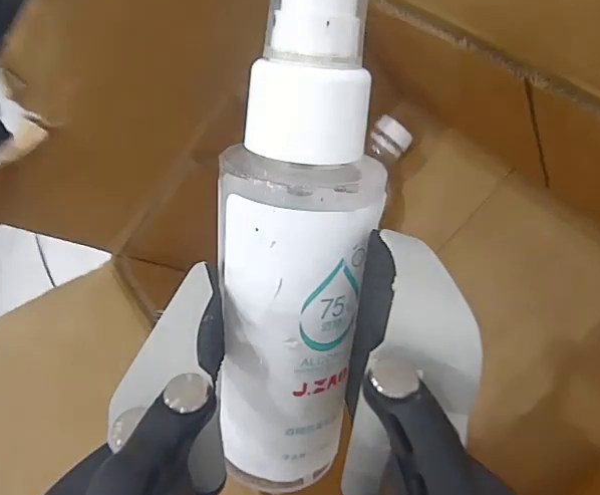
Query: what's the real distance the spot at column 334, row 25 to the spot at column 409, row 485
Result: approx. 81 millimetres
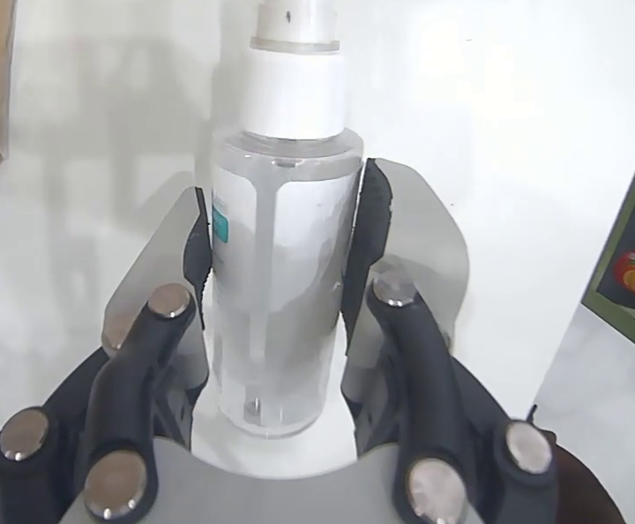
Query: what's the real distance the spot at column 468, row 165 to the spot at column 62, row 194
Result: approx. 151 millimetres
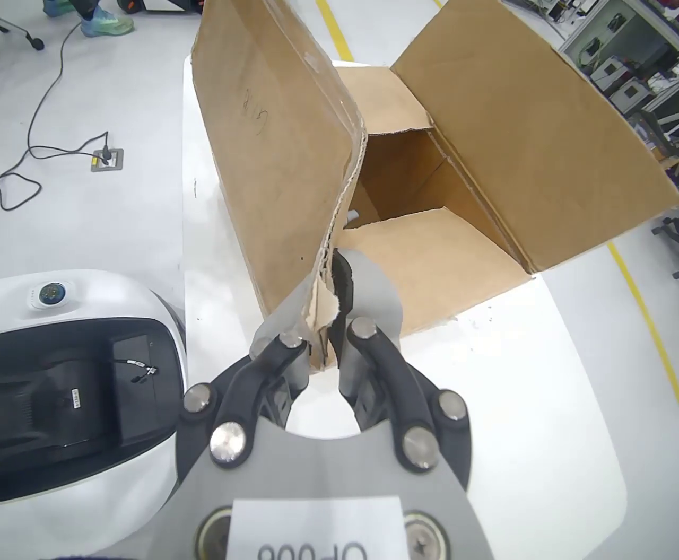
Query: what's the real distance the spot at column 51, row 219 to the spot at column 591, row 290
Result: approx. 2574 millimetres
